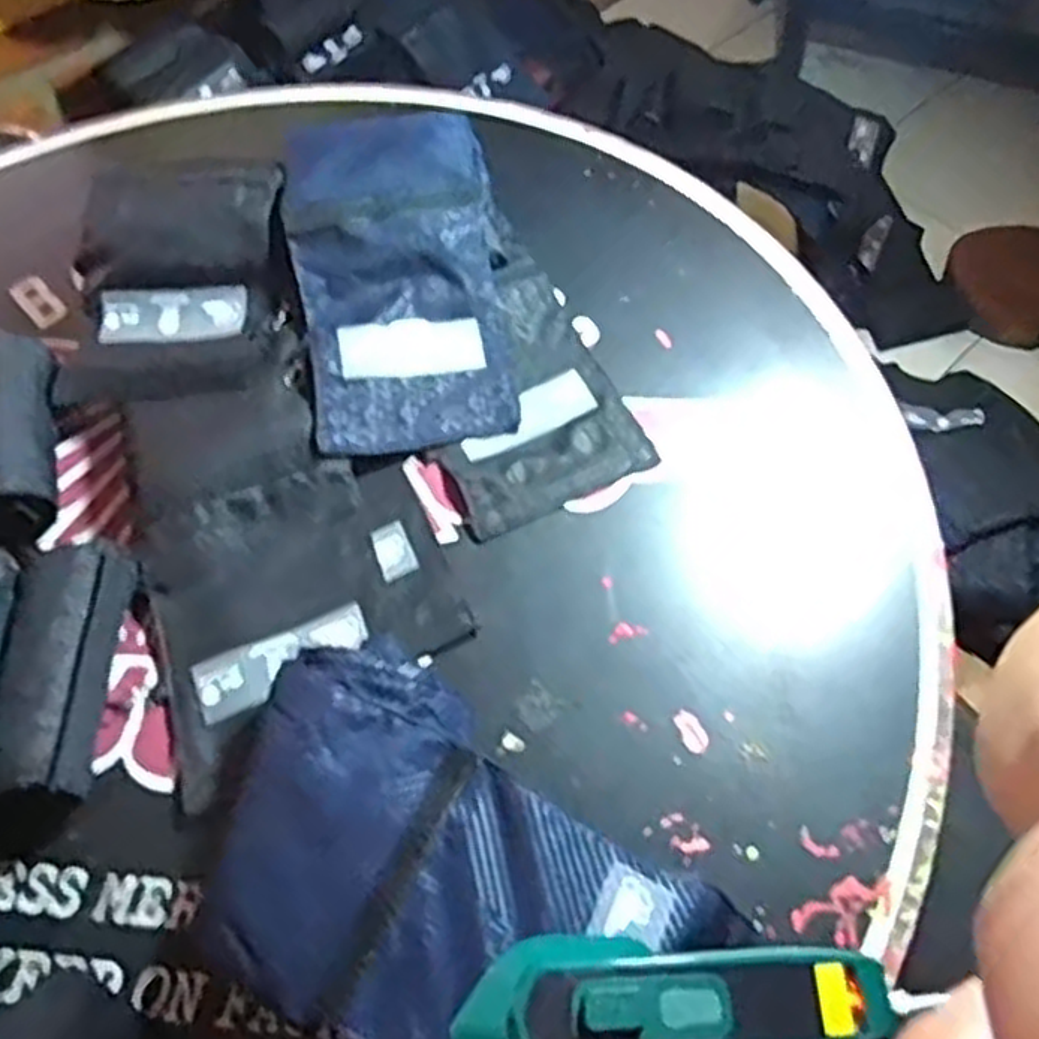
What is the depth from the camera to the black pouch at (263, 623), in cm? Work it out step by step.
Edges: (160, 676), (441, 547)
True size across the view ≈ 19.7 cm
Apparent size = sqrt((441 - 160)^2 + (676 - 547)^2) = 309 px
Focal length ≈ 960 px
Distance from the camera = focal length * true size / apparent size = 960 * 19.7 / 309 = 61.2 cm
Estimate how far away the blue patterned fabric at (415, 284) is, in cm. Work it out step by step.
Edges: (377, 115), (428, 451)
True size across the view ≈ 25.8 cm
Apparent size = sqrt((428 - 377)^2 + (451 - 115)^2) = 340 px
Distance from the camera = focal length * true size / apparent size = 960 * 25.8 / 340 = 72.8 cm
